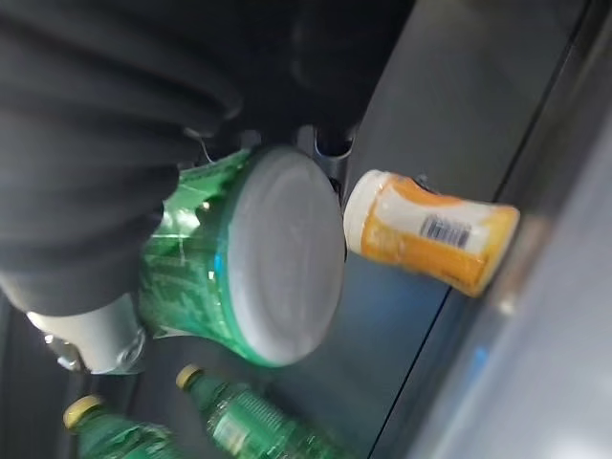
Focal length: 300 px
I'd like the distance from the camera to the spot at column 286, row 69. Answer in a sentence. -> Measured from the camera, the spot at column 286, row 69 is 77 millimetres away.
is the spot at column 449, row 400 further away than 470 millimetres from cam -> No.
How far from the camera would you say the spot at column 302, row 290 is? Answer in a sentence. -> The depth of the spot at column 302, row 290 is 73 millimetres.
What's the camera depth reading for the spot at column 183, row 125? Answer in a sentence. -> Looking through the camera, the spot at column 183, row 125 is about 63 millimetres away.
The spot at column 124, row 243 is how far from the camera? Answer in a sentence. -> The estimated depth of the spot at column 124, row 243 from the camera is 66 millimetres.
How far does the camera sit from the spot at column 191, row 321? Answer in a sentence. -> The depth of the spot at column 191, row 321 is 67 millimetres.
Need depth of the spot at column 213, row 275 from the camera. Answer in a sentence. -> The distance from the camera to the spot at column 213, row 275 comes out to 60 millimetres.
